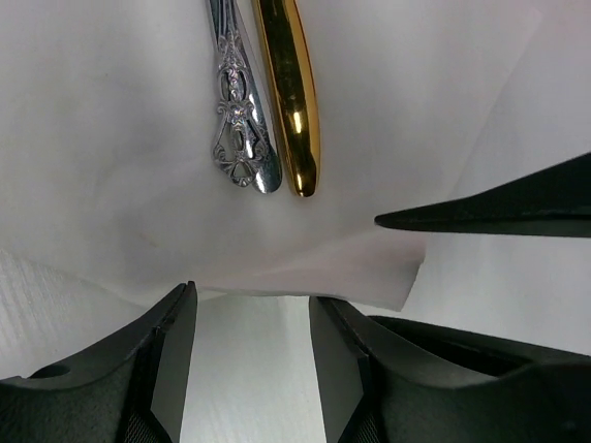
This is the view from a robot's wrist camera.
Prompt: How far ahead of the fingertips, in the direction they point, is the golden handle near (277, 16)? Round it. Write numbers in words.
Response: eight centimetres

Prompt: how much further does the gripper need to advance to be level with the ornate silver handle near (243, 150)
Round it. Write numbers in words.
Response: five centimetres

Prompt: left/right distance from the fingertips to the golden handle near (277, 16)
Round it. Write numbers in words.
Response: right: one centimetre

